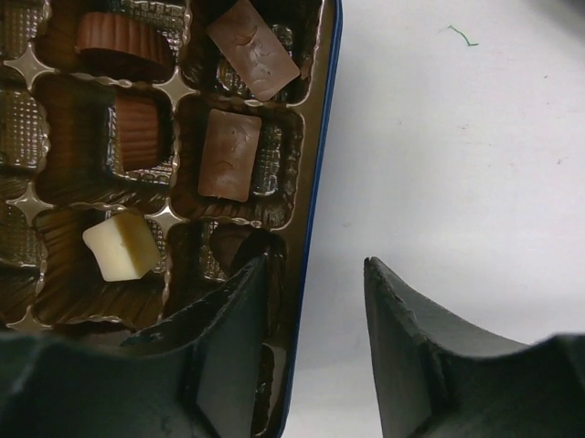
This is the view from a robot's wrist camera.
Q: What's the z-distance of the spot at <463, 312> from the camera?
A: The spot at <463, 312> sits about 21.1 cm away.
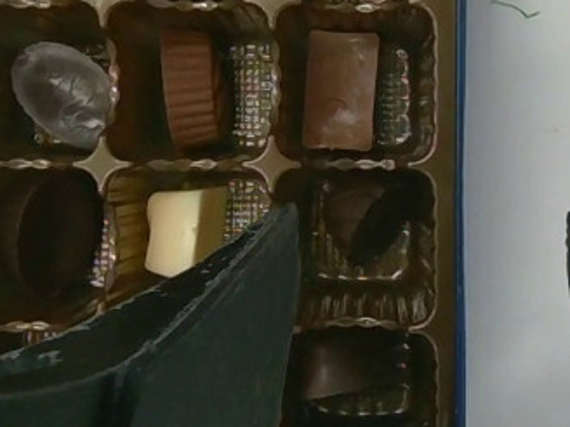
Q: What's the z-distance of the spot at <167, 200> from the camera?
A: The spot at <167, 200> sits about 22.4 cm away.
